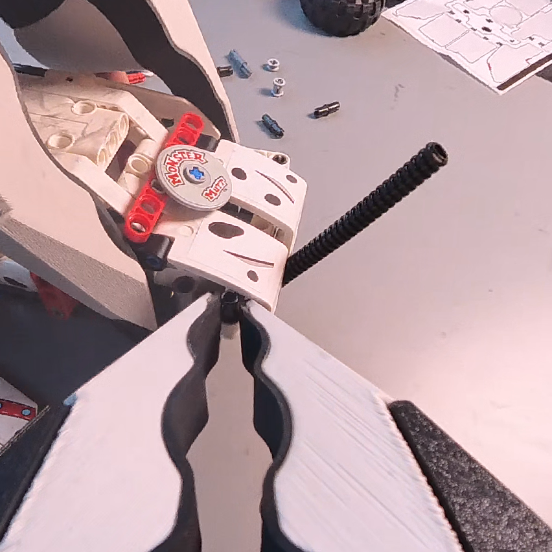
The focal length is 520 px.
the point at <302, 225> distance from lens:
269 millimeters
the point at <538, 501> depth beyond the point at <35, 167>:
77 millimeters
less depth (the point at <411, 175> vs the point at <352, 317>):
The point at <411, 175>
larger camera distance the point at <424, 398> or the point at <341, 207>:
The point at <341, 207>
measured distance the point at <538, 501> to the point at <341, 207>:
162 millimeters
